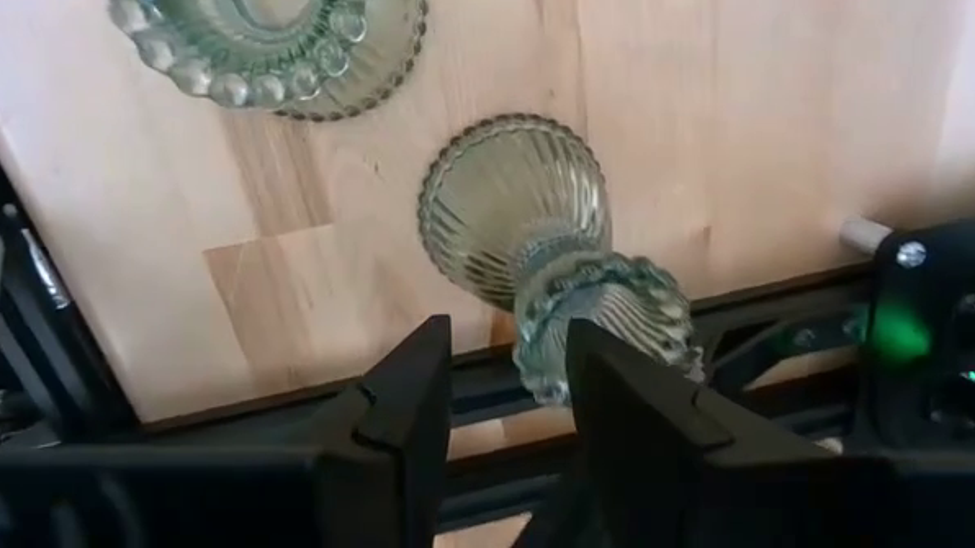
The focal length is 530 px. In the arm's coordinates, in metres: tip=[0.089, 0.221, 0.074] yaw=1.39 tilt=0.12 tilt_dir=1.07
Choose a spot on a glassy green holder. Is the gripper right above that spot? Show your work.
Glassy green holder: at (512, 210)
Going straight down, the gripper lands at: (477, 236)
Offset right in the image: about 0.011 m
Offset up in the image: about 0.008 m
Image right, in the arm's axes = (cos(yaw), sin(yaw)) = (cos(1.39), sin(1.39)) = (0.180, 0.984)
Image up, in the arm's axes = (-sin(yaw), cos(yaw)) = (-0.984, 0.180)
Move = offset right * image right + offset up * image up = 0.011 * (0.180, 0.984) + 0.008 * (-0.984, 0.180) = (-0.006, 0.012) m
Goal = tip + move = (0.089, 0.221) + (-0.006, 0.012) = (0.083, 0.233) m
Distance to move = sqrt((-0.006)^2 + 0.012^2) = 0.013 m
Lined up (within 0.02 m)? 0.013 < 0.02, so yes
